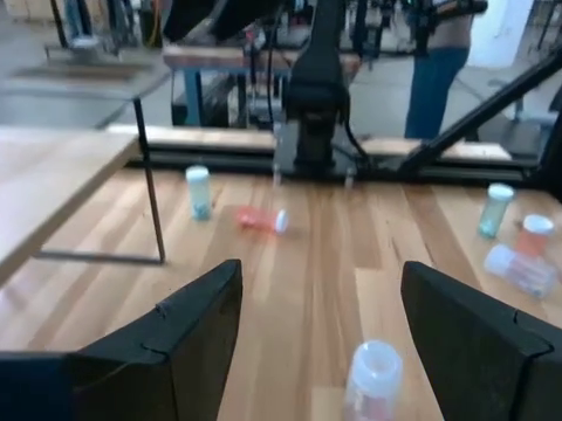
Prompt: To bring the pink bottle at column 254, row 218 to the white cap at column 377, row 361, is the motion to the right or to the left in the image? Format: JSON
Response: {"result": "right"}

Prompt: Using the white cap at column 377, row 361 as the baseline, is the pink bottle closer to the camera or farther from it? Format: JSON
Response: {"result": "farther"}

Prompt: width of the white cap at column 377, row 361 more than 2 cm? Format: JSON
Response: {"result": true}

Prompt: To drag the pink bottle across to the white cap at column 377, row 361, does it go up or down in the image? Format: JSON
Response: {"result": "down"}

